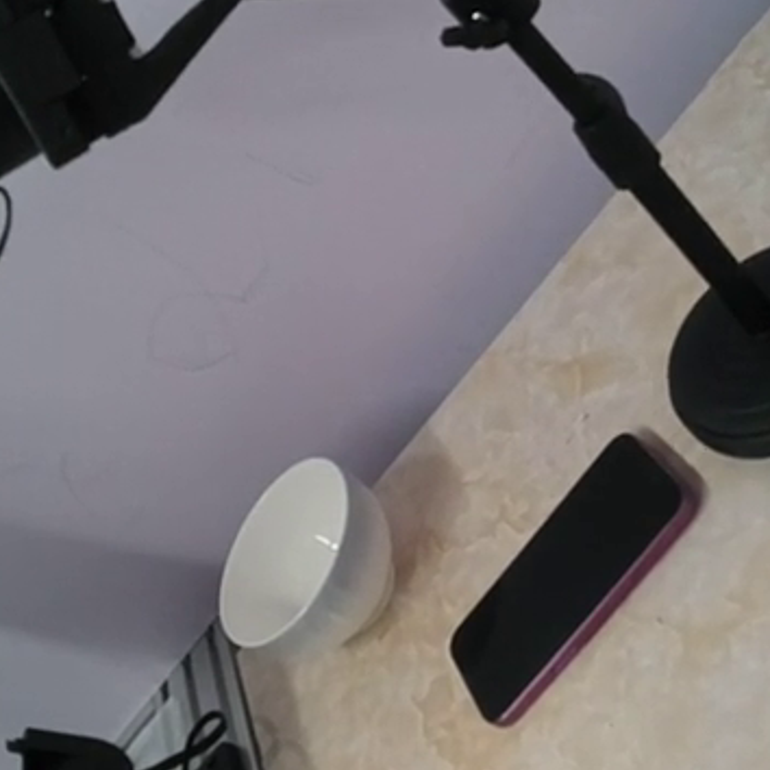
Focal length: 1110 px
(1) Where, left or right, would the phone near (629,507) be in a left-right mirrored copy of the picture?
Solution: Left.
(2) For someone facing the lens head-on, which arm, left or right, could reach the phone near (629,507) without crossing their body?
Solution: Left.
